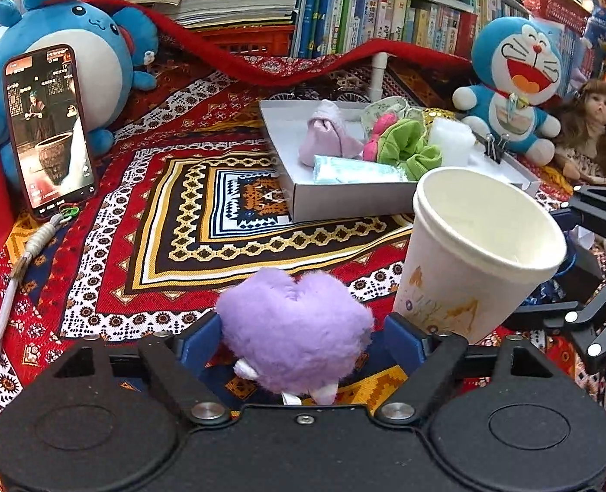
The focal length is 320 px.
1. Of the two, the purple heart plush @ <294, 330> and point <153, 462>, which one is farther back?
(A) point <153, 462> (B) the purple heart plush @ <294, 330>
B
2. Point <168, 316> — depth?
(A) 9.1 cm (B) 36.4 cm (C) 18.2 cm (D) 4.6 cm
C
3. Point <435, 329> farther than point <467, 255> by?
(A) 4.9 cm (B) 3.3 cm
B
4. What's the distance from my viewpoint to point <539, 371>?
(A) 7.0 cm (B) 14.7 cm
A
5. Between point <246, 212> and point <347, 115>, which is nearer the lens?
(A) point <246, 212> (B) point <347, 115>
A
